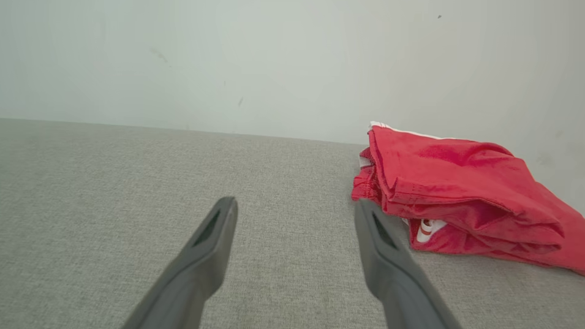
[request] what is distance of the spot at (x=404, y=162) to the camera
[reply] Close to 265 mm.
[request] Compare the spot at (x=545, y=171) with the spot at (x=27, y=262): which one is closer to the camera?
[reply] Should be the spot at (x=27, y=262).
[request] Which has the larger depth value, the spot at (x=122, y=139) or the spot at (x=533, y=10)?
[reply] The spot at (x=533, y=10) is the more distant one.
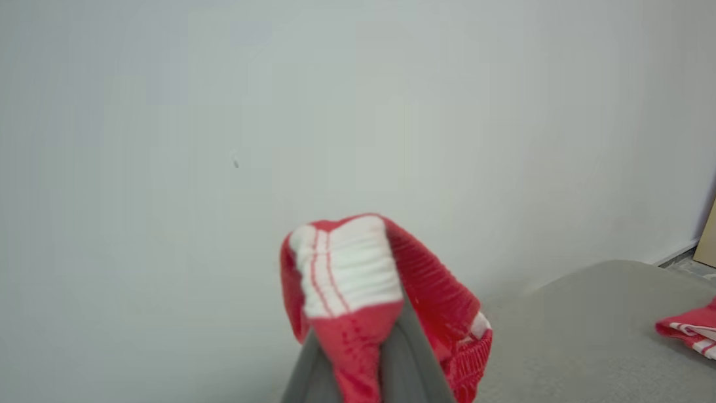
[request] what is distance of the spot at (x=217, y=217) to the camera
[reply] Close to 413 mm.
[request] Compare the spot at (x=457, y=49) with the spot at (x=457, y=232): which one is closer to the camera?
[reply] Should be the spot at (x=457, y=49).
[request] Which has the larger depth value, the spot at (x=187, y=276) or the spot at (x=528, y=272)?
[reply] The spot at (x=528, y=272) is the more distant one.
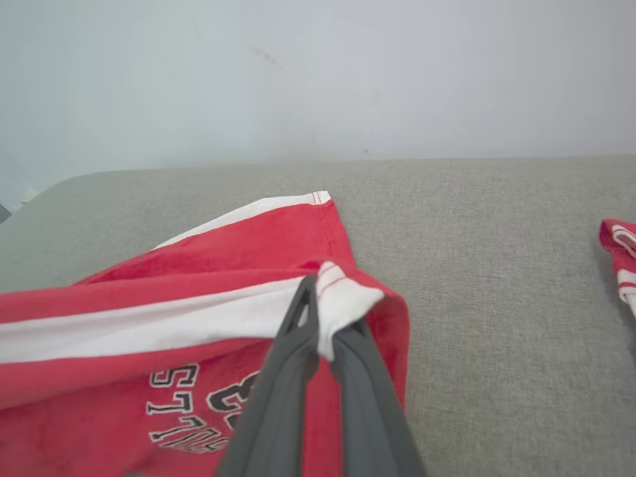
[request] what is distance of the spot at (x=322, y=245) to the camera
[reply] Close to 267 mm.
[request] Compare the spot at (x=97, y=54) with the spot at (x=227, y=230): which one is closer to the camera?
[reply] Should be the spot at (x=227, y=230).
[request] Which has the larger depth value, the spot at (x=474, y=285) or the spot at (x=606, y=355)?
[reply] The spot at (x=474, y=285) is the more distant one.
